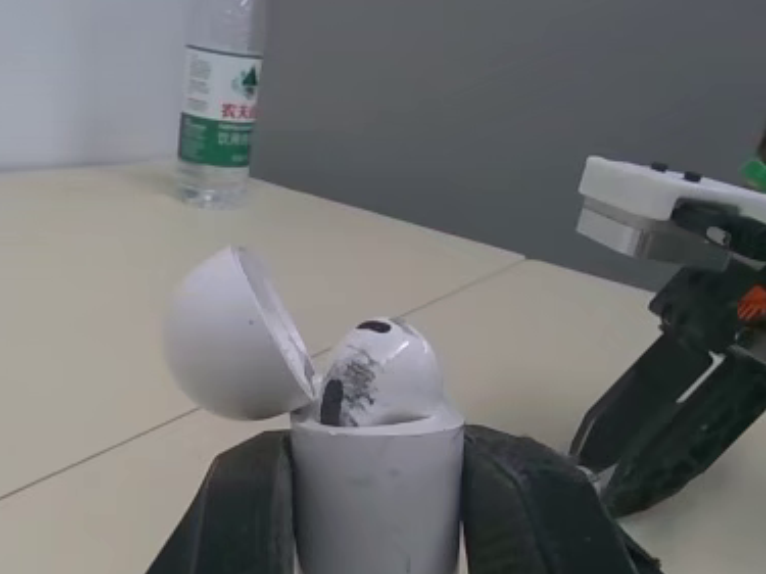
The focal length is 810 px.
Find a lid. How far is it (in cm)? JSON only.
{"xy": [237, 333], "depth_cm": 8.9}
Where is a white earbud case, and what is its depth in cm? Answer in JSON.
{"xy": [370, 534], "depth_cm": 8.7}
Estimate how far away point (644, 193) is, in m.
0.235
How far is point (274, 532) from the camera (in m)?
0.072
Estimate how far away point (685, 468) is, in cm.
28.0
